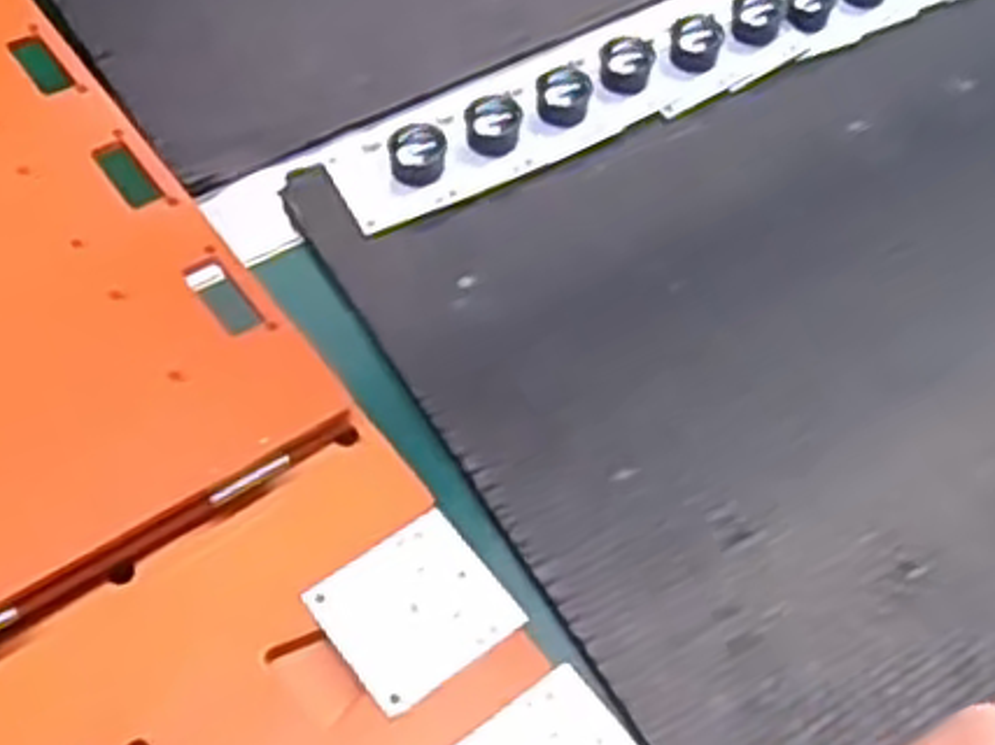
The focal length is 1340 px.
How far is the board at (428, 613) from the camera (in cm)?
37.6
